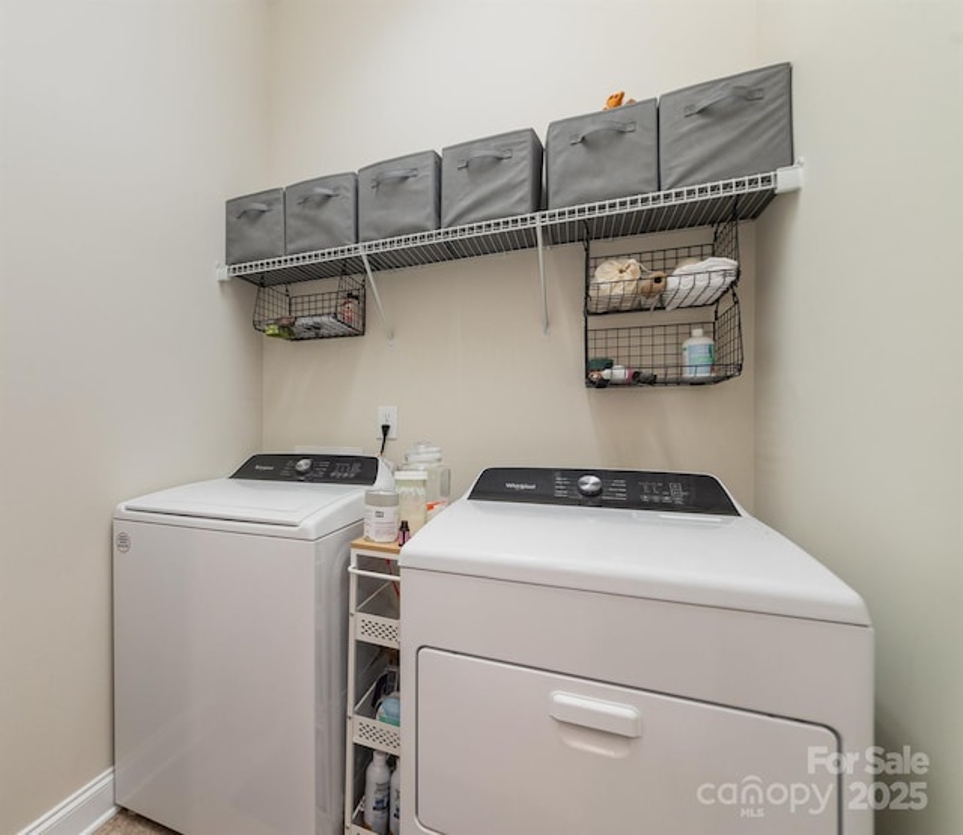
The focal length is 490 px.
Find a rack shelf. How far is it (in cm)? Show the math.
Pixel: (533, 229)
Edge pixels: (221, 274), (795, 188)
Apparent size = sqrt((795 - 221)^2 + (274 - 188)^2) = 580 px
True size ≈ 151.5 cm
Depth = focal length * true size / apparent size = 490 * 151.5 / 580 = 128.0 cm
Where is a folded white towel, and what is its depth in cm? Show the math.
Pixel: (698, 283)
Edge pixels: (662, 300), (738, 265)
Apparent size = sqrt((738 - 662)^2 + (300 - 265)^2) = 84 px
True size ≈ 19.3 cm
Depth = focal length * true size / apparent size = 490 * 19.3 / 84 = 112.6 cm
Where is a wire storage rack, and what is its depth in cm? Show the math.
Pixel: (662, 312)
Edge pixels: (586, 357), (738, 268)
Apparent size = sqrt((738 - 586)^2 + (357 - 268)^2) = 176 px
True size ≈ 46.7 cm
Depth = focal length * true size / apparent size = 490 * 46.7 / 176 = 130.0 cm
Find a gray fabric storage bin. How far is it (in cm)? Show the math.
Pixel: (727, 128)
Edge pixels: (659, 158), (790, 98)
Apparent size = sqrt((790 - 659)^2 + (158 - 98)^2) = 144 px
True size ≈ 31.8 cm
Depth = focal length * true size / apparent size = 490 * 31.8 / 144 = 108.2 cm
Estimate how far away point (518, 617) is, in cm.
79.2
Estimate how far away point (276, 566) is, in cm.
105.1
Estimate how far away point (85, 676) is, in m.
1.19
